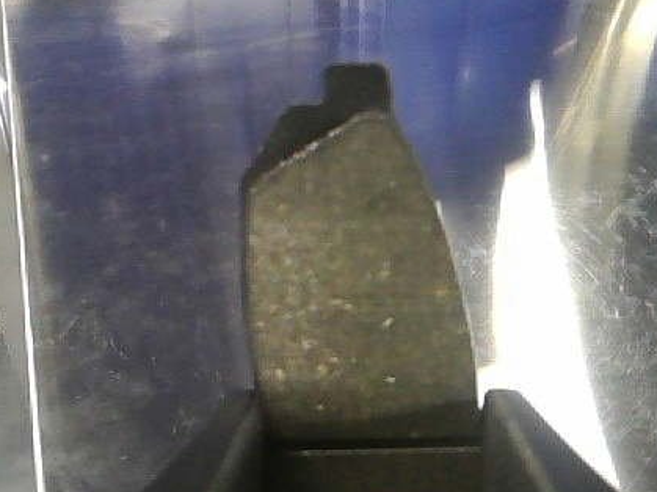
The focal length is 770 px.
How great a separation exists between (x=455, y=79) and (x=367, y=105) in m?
0.380

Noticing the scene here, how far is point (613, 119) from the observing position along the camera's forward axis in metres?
0.476

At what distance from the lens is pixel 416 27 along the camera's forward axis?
0.508m

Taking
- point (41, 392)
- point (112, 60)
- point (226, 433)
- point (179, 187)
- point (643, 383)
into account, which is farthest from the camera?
point (112, 60)

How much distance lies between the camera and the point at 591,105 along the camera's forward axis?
482 millimetres

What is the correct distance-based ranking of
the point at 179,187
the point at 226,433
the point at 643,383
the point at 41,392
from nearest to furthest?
the point at 226,433
the point at 41,392
the point at 643,383
the point at 179,187

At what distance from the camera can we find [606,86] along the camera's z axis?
49.9 cm

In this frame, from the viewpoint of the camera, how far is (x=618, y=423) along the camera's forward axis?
1.082ft

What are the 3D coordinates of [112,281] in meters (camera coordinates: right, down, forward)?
(-0.094, 0.015, 0.344)

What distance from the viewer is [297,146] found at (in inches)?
4.46

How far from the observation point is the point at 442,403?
0.115m

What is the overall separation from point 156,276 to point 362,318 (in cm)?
24.9

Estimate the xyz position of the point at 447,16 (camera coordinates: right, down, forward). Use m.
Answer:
(0.081, -0.156, 0.523)

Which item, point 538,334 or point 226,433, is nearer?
point 226,433

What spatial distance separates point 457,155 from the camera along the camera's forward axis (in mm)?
431

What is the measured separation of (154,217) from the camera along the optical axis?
0.371m

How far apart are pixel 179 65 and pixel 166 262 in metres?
0.146

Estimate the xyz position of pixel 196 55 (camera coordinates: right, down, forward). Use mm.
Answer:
(-76, -111, 456)

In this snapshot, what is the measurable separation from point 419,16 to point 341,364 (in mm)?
442

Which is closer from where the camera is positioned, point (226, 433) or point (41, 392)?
point (226, 433)

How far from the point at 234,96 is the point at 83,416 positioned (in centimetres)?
20.5

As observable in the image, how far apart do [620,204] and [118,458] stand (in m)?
0.292

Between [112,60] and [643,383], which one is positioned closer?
[643,383]
